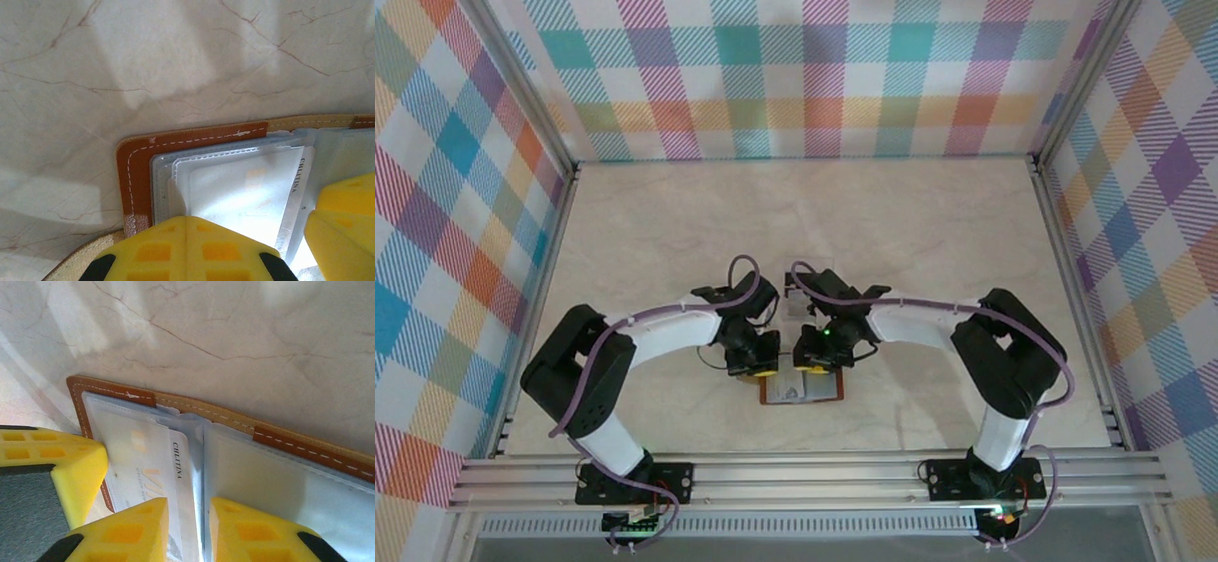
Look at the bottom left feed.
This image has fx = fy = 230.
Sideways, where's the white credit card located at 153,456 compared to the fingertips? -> Close to 16 mm left.
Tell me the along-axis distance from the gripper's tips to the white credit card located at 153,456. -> 19 mm more.
